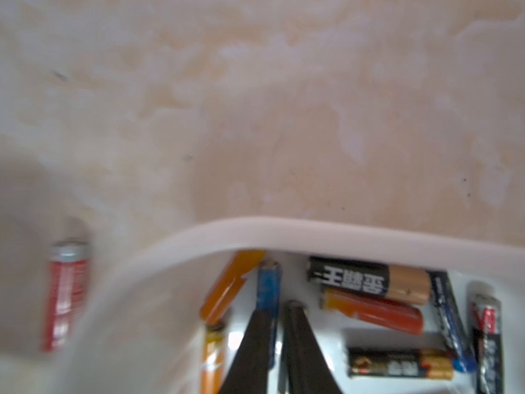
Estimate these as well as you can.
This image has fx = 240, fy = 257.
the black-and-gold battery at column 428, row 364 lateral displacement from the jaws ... 7 cm to the right.
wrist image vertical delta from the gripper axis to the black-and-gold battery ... 2 cm down.
